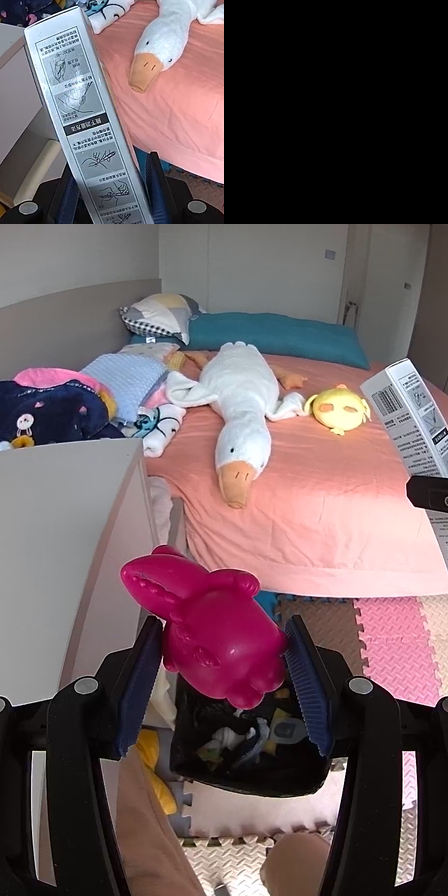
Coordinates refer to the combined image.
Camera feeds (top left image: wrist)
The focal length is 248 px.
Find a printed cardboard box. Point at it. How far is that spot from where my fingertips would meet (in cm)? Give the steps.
Where the fingertips would meet: pixel (115, 167), depth ≈ 12.9 cm
Printed cardboard box: pixel (89, 147), depth ≈ 9.6 cm
Forward = object depth - fingertip depth = 9.6 - 12.9 = -3.3 cm
Right of the fingertips ≈ -1.0 cm
Down from the fingertips ≈ -1.8 cm
Straight-line distance = √(forward² + right² + down²) = √((-3.3)² + (-1.0)² + (-1.8)²) = 3.9 cm
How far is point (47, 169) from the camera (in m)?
0.560
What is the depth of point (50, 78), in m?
0.095
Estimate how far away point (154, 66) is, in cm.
67.2
